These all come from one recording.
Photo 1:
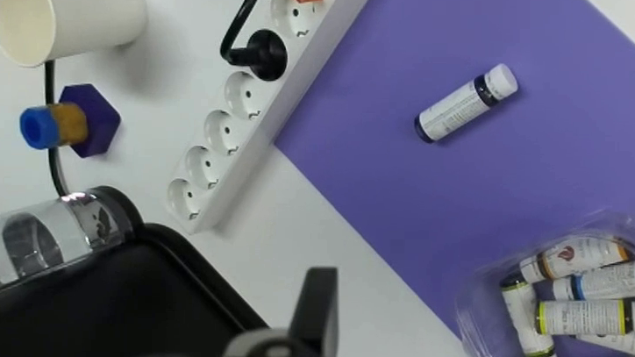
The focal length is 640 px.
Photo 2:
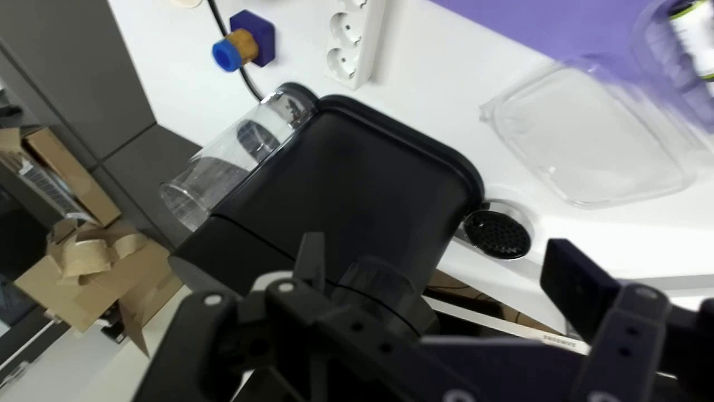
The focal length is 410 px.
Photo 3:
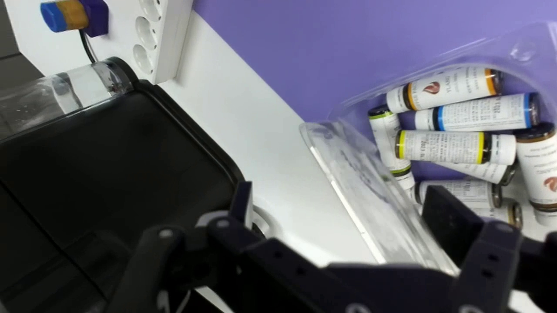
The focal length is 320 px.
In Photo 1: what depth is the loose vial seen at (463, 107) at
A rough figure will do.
Maybe 0.45 meters.
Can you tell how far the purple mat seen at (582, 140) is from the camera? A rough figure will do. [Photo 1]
Around 0.43 meters.
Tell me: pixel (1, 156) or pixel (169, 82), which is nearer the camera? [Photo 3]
The closer one is pixel (1, 156).
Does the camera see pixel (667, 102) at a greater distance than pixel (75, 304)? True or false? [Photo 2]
False.
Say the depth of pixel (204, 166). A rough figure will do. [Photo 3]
It's about 0.48 meters away.
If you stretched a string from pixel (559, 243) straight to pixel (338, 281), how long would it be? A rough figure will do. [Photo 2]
~0.28 meters
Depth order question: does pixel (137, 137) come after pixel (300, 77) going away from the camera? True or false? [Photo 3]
True.
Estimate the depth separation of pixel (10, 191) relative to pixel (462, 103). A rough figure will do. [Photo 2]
Roughly 1.14 meters.
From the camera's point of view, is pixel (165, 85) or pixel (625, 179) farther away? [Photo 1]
That's pixel (165, 85).
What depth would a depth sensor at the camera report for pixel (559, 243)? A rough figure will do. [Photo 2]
About 0.15 meters from the camera.
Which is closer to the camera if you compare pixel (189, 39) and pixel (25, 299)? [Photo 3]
The closer one is pixel (25, 299).
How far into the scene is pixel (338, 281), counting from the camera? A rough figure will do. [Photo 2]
It's 0.41 meters away.
